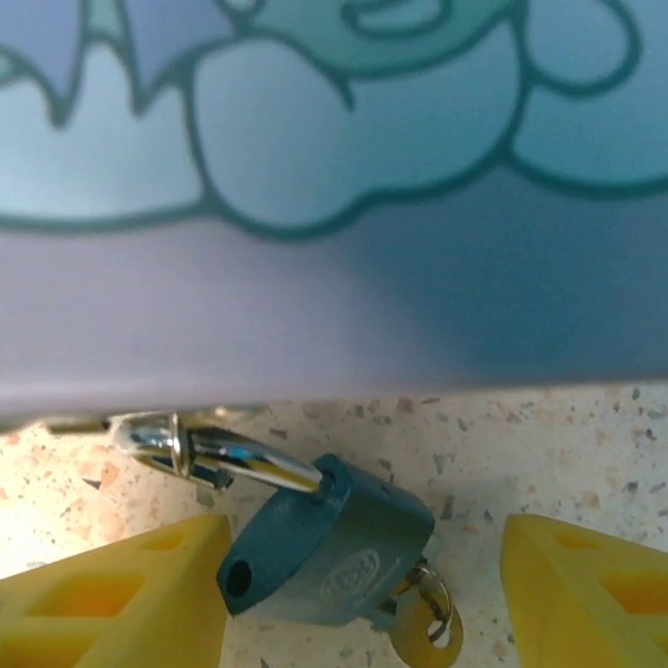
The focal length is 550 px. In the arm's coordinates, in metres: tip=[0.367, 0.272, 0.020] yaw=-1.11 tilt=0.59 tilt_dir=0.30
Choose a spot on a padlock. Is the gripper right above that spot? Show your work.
Padlock: at (329, 550)
Going straight down, the gripper lands at: (366, 541)
Error right in the picture ≈ -0.007 m
Error up in the picture ≈ 0.004 m
Picture right, in the arm's axes = (cos(yaw), sin(yaw)) = (cos(-1.11), sin(-1.11)) = (0.445, -0.896)
Picture up, in the arm's axes = (-sin(yaw), cos(yaw)) = (0.896, 0.445)
Move = error right * picture right + error up * picture up = -0.007 * (0.445, -0.896) + 0.004 * (0.896, 0.445) = (0.000, 0.008) m
Target = tip + move = (0.367, 0.272) + (0.000, 0.008) = (0.367, 0.280) m
Length of the move = sqrt(0.000^2 + 0.008^2) = 0.008 m
Lined up (within 0.02 m)? 0.008 < 0.02, so yes
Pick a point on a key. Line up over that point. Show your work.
Key: at (423, 619)
Going straight down, the gripper lands at: (366, 541)
Error right in the picture ≈ 0.012 m
Error up in the picture ≈ -0.016 m
Picture right, in the arm's axes = (cos(yaw), sin(yaw)) = (cos(-1.11), sin(-1.11)) = (0.445, -0.896)
Picture up, in the arm's axes = (-sin(yaw), cos(yaw)) = (0.896, 0.445)
Move = error right * picture right + error up * picture up = 0.012 * (0.445, -0.896) + (-0.016) * (0.896, 0.445) = (-0.009, -0.018) m
Target = tip + move = (0.367, 0.272) + (-0.009, -0.018) = (0.358, 0.254) m
Length of the move = sqrt((-0.009)^2 + (-0.018)^2) = 0.02012 m
Already lined up (within 0.02 m)? 0.02012 >= 0.02, so no
